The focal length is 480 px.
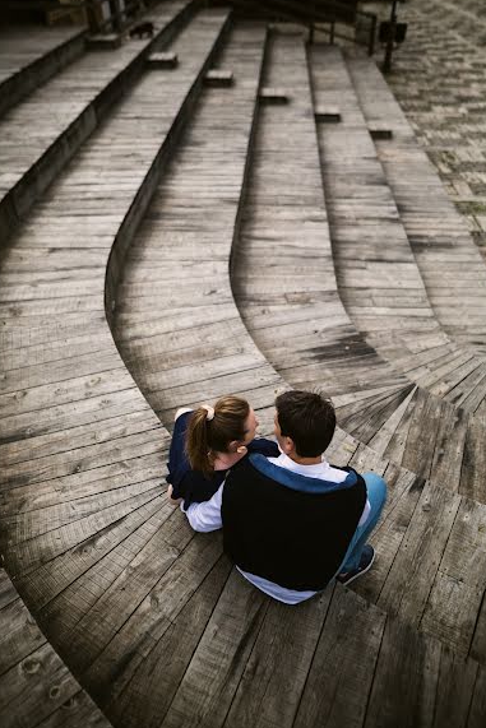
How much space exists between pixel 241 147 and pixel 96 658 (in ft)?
18.0

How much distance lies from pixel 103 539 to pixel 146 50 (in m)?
8.17

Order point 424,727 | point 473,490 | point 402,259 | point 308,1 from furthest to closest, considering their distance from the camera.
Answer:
point 308,1 → point 402,259 → point 473,490 → point 424,727

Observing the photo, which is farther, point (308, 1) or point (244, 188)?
point (308, 1)

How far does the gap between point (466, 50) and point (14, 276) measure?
17233 millimetres

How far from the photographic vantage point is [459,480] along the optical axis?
278 cm

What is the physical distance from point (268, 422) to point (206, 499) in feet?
2.56

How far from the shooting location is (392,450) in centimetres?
287

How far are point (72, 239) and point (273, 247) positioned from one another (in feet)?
6.04

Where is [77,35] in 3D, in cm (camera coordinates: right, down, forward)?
(-248, -493, 723)

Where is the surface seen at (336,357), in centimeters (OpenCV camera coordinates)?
(67, -5, 348)

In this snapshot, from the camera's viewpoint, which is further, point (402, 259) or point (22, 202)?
point (402, 259)

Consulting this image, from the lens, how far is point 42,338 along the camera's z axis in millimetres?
3019

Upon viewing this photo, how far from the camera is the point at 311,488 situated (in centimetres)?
169

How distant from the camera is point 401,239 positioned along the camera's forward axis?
5.29 metres

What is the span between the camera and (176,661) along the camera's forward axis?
1.77 meters

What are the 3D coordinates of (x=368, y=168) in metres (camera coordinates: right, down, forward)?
(1.66, -2.59, 6.42)

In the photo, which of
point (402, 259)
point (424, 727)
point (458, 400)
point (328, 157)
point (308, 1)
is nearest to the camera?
point (424, 727)

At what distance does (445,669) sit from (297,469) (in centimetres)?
93

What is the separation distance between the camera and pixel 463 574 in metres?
2.17

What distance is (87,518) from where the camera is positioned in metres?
2.14

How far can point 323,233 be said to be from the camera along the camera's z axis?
4782 millimetres

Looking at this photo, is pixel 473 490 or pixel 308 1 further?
pixel 308 1
